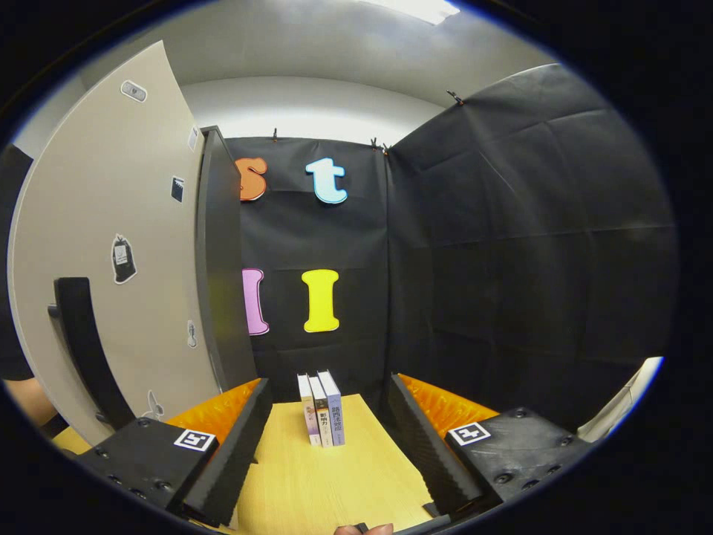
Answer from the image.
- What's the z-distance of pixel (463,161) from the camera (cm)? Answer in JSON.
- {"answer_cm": 66.0}
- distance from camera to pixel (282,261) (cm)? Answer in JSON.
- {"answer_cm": 91.4}
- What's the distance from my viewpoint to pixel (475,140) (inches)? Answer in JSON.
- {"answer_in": 23.4}
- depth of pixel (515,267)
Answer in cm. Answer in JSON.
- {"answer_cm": 53.2}
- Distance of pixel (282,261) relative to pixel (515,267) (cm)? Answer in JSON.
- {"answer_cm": 81.1}
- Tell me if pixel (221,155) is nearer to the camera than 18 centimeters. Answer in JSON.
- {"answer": false}
